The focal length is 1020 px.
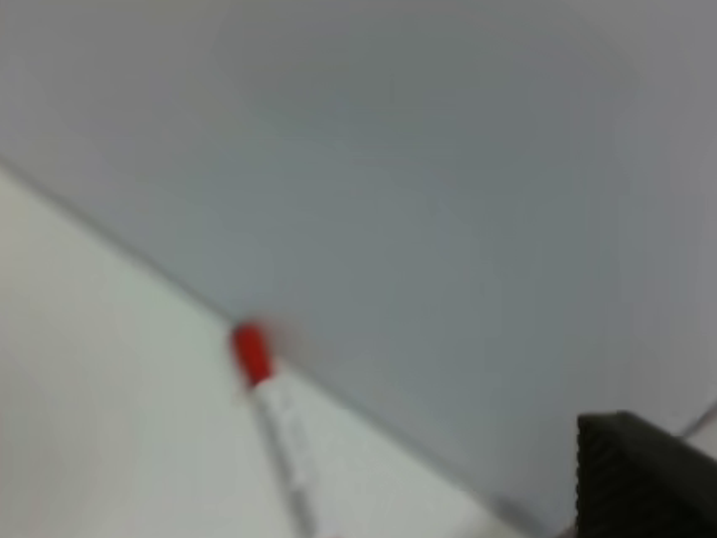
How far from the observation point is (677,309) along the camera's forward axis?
1.237 ft

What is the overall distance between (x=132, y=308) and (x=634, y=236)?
279 mm

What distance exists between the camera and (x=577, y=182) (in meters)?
0.358

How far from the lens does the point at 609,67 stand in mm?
320

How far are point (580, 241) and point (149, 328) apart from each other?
249mm

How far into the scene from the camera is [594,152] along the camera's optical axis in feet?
1.134

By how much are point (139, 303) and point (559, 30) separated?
0.296 m

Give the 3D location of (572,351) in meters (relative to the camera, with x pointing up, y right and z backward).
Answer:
(-0.034, 0.088, -0.421)

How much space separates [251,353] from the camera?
0.533m

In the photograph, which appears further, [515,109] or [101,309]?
[101,309]

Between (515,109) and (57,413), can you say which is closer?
(515,109)

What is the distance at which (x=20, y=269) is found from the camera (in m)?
0.524

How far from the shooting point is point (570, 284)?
39.5cm

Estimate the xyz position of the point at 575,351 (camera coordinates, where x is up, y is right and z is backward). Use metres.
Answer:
(-0.034, 0.089, -0.420)

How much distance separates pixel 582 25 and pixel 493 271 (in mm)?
123

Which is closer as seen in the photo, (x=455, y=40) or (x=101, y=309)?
(x=455, y=40)

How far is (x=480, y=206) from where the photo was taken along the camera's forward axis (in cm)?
38.9
